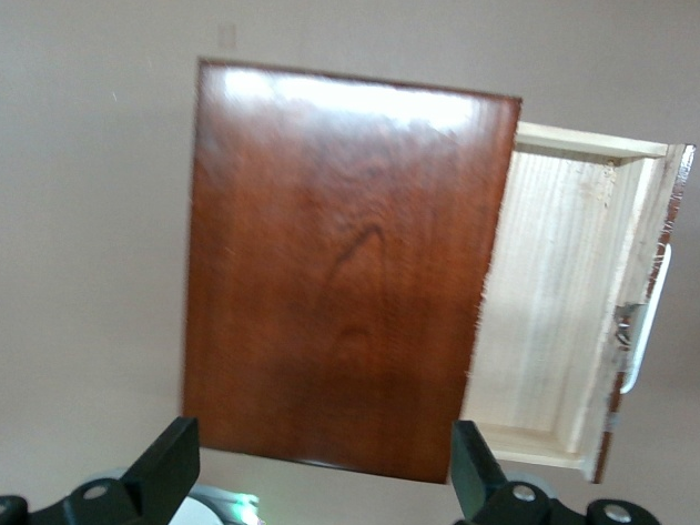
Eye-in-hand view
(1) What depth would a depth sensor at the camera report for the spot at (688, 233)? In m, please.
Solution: Close to 0.541 m.
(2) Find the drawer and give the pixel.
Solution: (550, 309)
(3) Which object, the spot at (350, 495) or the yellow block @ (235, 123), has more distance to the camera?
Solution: I can't spot any yellow block.
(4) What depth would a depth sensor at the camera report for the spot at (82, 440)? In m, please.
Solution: Roughly 0.636 m.
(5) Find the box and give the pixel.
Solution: (338, 264)
